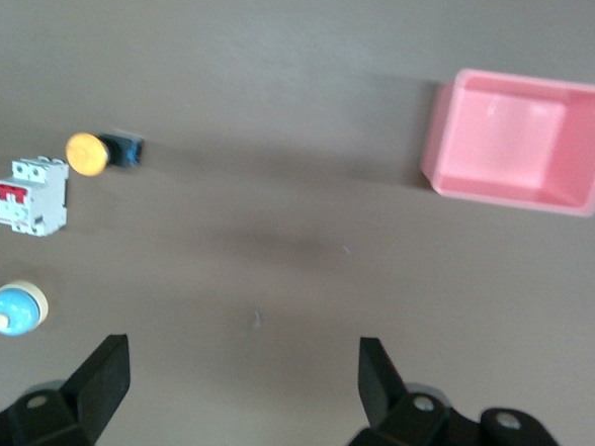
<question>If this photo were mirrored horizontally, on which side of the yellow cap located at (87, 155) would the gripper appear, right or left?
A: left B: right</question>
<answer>A</answer>
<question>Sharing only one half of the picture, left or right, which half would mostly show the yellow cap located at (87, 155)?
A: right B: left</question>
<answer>B</answer>
